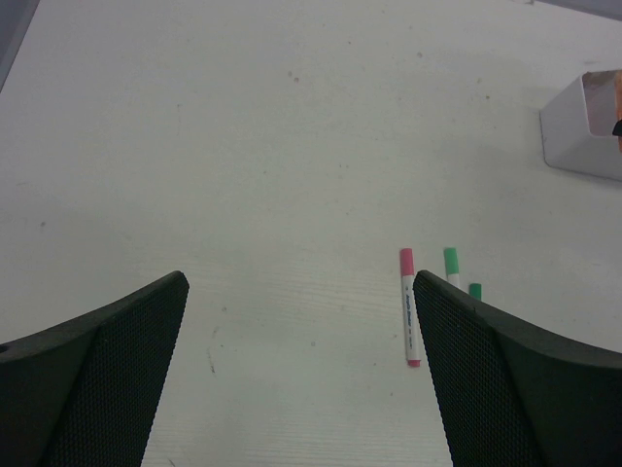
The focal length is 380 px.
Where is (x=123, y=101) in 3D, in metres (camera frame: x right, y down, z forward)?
(-0.213, -0.148, 0.414)

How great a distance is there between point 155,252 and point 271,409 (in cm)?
18.7

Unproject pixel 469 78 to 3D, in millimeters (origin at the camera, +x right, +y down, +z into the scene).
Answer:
(209, -216, 514)

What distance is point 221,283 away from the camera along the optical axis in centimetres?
37.3

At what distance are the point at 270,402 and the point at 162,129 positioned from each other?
11.97 inches

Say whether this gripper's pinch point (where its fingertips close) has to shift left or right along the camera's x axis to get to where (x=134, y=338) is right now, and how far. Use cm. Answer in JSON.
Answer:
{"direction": "left", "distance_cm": 4.4}

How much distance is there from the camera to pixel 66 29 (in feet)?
1.405

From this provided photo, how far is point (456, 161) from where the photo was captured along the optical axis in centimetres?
46.7

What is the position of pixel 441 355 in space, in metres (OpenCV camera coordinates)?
(0.040, 0.038, 0.121)

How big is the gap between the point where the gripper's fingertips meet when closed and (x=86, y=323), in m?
0.074

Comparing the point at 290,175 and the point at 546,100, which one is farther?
the point at 546,100

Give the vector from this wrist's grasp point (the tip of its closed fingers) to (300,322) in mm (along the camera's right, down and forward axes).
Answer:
(-8, 61, 228)

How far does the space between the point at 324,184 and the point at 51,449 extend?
371 millimetres

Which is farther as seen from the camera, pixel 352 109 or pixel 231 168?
pixel 352 109

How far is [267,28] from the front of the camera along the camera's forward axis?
0.479 m

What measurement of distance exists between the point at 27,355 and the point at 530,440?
99 mm

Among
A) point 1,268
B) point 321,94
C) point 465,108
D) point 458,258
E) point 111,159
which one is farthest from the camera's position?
point 465,108

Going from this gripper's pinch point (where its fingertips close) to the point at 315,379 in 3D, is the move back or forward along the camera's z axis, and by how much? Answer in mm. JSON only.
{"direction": "forward", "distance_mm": 214}

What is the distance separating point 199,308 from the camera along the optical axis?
363mm

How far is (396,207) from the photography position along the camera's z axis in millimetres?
433

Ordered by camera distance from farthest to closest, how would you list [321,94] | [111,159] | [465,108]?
[465,108] > [321,94] > [111,159]

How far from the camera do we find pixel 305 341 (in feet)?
1.218

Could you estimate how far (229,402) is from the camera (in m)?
0.343

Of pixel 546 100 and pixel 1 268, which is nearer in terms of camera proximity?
pixel 1 268

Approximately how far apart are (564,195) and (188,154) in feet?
1.523

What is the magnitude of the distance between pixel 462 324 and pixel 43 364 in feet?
0.322

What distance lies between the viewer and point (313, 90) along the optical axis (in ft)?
1.516
